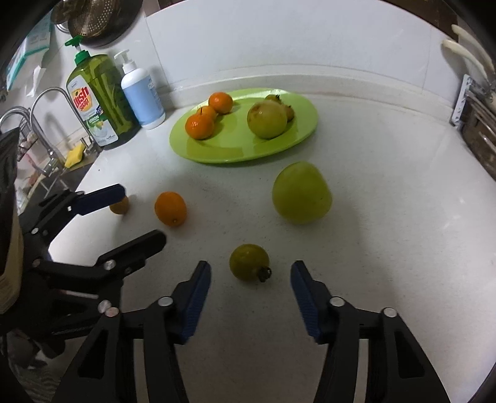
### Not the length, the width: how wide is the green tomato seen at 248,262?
28mm

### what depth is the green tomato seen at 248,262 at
127mm

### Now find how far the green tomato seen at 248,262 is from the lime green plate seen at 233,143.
168mm

